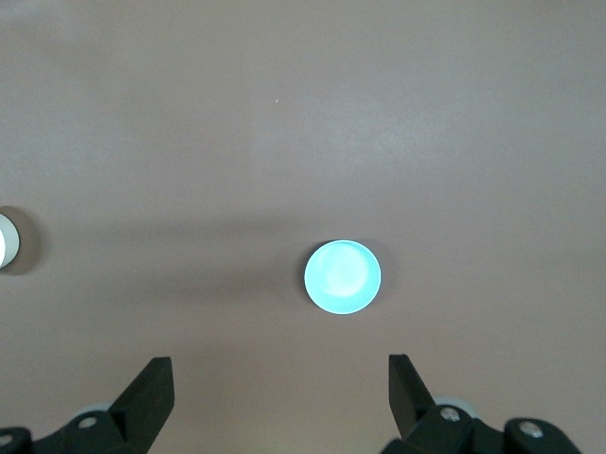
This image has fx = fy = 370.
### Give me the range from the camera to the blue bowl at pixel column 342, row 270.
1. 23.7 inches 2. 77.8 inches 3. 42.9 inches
1

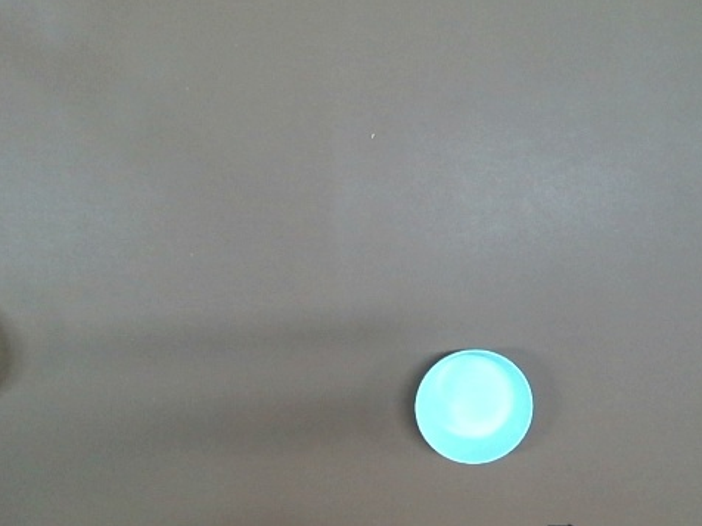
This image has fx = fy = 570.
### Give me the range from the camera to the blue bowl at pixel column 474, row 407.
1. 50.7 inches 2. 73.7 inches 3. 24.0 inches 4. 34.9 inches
3

